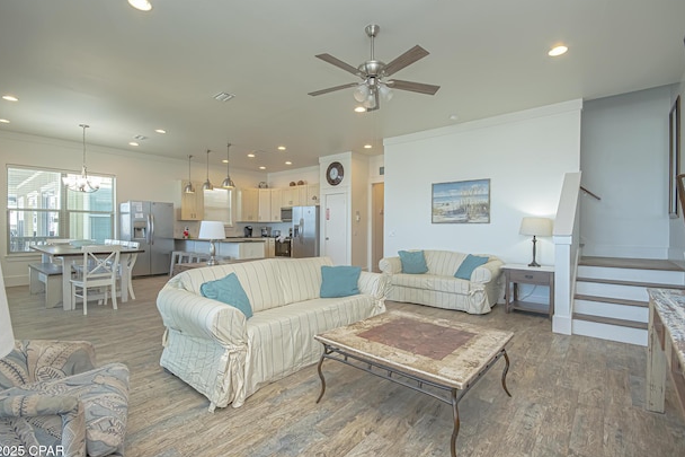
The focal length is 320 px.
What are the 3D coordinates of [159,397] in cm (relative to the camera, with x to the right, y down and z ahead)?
(-133, 123, 234)

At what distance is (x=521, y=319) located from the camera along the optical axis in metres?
4.27

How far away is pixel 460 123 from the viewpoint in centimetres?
552

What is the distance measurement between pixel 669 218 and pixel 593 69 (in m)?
2.81

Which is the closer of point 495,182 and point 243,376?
point 243,376

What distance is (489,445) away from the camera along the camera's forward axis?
1852 millimetres

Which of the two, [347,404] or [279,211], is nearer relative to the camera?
[347,404]

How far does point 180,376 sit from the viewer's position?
8.32 feet

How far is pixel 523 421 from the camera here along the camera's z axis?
6.80ft

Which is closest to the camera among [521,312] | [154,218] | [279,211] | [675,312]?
[675,312]

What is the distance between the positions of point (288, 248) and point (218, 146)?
3.22m

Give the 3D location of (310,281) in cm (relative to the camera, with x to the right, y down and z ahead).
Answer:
(-36, 59, 356)

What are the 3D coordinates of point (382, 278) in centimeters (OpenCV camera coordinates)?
(45, 56, 360)

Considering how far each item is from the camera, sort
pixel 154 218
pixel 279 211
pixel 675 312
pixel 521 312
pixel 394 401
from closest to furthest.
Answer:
pixel 675 312 → pixel 394 401 → pixel 521 312 → pixel 154 218 → pixel 279 211

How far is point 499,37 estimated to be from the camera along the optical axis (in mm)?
2996

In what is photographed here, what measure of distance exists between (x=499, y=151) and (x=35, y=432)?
578cm

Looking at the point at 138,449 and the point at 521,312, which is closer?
the point at 138,449

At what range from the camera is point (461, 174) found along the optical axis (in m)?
5.61

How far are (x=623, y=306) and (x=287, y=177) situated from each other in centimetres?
839

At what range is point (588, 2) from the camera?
2.55 metres

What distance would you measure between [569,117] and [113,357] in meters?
6.23

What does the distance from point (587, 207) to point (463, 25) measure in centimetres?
421

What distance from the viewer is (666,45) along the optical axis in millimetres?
3125
